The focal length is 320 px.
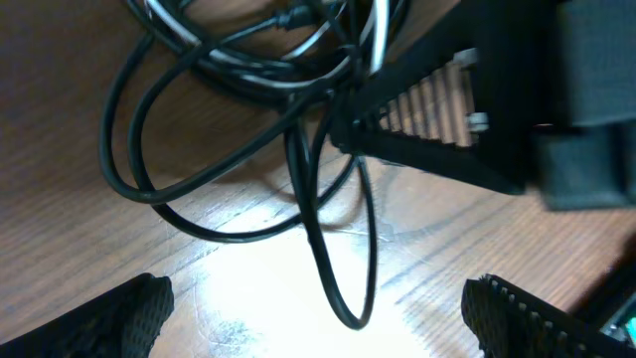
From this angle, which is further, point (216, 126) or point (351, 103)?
point (216, 126)

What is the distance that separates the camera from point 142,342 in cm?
8.9

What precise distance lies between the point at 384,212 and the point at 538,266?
137 millimetres

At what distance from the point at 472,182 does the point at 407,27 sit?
0.118m

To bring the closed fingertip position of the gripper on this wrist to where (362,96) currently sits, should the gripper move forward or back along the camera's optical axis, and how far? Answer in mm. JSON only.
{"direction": "forward", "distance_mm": 35}

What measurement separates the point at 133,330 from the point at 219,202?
0.084 meters

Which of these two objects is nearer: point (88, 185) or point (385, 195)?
point (88, 185)

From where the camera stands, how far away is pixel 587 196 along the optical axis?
68 millimetres

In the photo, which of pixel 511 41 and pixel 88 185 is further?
pixel 88 185

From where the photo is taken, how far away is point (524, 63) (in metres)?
0.086

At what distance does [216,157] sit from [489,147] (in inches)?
4.71

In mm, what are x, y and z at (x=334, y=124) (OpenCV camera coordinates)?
(6, -24, 141)

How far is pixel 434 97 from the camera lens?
0.635ft

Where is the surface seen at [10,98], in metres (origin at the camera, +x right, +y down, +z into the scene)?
(-0.128, -0.033, 0.132)

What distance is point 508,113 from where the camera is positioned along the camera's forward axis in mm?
90

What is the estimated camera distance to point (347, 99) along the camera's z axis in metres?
0.136

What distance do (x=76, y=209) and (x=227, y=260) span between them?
0.234ft

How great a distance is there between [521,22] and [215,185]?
137 mm

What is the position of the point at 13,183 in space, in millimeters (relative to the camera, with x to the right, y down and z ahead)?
(-130, 2, 135)

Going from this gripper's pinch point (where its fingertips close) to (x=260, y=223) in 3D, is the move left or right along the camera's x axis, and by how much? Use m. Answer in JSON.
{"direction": "left", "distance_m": 0.030}

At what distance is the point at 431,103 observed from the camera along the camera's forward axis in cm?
19.3

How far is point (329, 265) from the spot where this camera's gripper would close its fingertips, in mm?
89

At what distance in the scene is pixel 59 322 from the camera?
6.5 cm

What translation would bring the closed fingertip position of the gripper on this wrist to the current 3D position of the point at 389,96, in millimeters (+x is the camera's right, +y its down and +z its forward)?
(27, -65, 29)

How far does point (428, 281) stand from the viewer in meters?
0.207

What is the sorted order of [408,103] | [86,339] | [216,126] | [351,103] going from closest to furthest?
[86,339]
[351,103]
[216,126]
[408,103]

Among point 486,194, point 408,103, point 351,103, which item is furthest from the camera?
point 486,194
